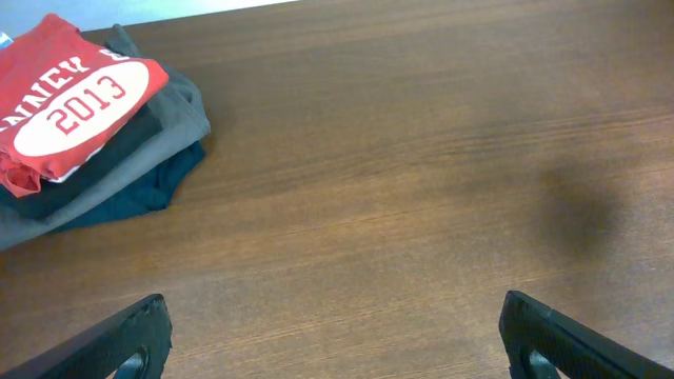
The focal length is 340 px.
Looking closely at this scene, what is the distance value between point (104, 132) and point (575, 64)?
2.168 feet

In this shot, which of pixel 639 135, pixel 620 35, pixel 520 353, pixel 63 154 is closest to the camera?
pixel 520 353

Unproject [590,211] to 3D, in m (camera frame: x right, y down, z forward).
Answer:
(0.302, 0.025, 0.406)

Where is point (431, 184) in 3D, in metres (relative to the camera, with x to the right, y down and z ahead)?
(0.117, -0.007, 0.431)

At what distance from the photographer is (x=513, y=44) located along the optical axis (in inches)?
22.31

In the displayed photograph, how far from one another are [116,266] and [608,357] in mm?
448

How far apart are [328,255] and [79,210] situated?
0.969 ft

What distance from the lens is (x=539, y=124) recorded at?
475 mm

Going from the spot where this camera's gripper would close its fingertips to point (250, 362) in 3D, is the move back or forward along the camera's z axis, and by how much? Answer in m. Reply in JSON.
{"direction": "forward", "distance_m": 0.237}

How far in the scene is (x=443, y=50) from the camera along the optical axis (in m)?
0.564

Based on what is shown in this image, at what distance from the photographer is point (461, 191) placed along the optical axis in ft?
1.395

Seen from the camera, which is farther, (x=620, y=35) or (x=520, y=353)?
(x=620, y=35)

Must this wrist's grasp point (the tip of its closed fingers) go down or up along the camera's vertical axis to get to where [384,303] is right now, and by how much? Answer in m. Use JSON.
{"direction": "down", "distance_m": 0.085}

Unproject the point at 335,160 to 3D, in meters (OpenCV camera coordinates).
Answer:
(-0.004, -0.039, 0.455)

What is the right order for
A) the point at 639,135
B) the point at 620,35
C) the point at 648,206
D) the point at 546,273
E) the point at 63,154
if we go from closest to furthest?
the point at 63,154
the point at 546,273
the point at 648,206
the point at 639,135
the point at 620,35

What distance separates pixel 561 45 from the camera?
1.841ft

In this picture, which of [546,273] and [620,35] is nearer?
[546,273]

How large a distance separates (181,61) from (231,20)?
128 millimetres

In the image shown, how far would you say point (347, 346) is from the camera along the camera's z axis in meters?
0.338

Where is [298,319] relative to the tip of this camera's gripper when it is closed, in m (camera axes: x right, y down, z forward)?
(-0.040, 0.100, 0.257)

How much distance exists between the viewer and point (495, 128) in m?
0.474

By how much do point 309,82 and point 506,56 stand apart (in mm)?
323

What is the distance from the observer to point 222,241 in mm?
399

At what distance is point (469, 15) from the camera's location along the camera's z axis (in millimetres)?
611

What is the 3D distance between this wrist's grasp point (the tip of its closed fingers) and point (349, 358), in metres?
0.271

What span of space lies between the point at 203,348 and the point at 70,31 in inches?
15.98

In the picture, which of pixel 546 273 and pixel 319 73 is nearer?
pixel 546 273
